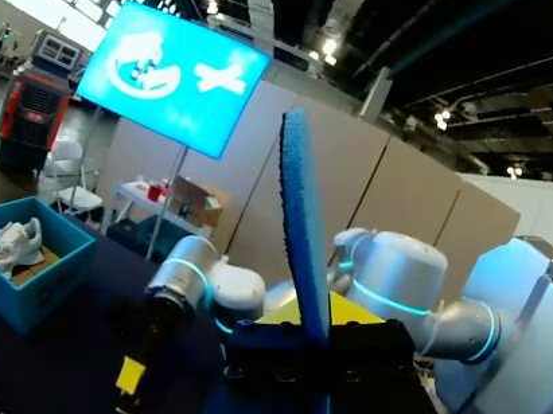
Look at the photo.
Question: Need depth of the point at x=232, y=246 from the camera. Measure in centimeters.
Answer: Approx. 234 cm.

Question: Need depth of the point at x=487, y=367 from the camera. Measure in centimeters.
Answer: Approx. 34 cm.

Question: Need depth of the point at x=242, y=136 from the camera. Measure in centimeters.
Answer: Approx. 224 cm.

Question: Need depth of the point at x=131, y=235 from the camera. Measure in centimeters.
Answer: Approx. 187 cm.

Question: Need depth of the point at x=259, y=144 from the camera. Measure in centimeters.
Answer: Approx. 223 cm.

